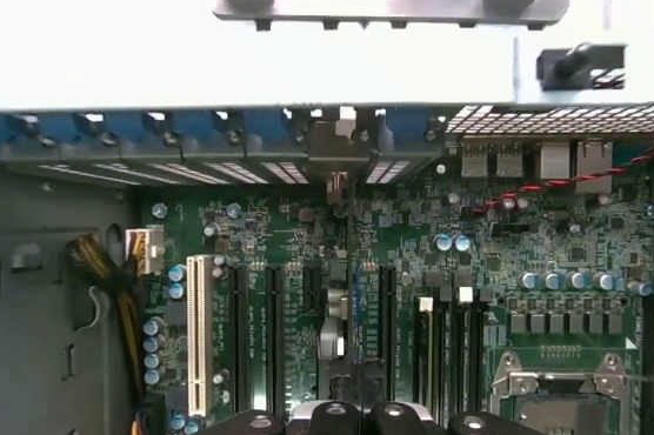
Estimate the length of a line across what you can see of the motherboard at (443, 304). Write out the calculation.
Real size ≈ 27.4 cm
Endpoints: (146, 288), (644, 316)
Apparent size = sqrt((644 - 146)^2 + (316 - 288)^2) = 499 px
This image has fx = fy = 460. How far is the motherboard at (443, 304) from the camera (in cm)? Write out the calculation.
Depth = focal length * real size / apparent size = 460 * 27.4 / 499 = 25.3 cm
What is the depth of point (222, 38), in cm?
10.3
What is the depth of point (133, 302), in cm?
24.4
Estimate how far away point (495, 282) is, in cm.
25.2
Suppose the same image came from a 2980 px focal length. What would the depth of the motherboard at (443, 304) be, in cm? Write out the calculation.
Depth = focal length * real size / apparent size = 2980 * 27.4 / 499 = 163.6 cm
